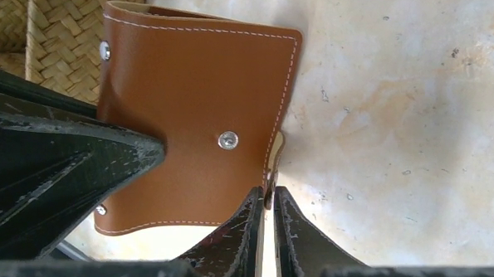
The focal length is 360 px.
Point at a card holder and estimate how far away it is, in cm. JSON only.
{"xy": [199, 69], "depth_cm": 13.6}
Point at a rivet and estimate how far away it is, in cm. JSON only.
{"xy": [228, 139], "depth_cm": 16.1}
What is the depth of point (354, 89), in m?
0.150
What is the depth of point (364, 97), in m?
0.148
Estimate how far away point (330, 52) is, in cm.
15.2
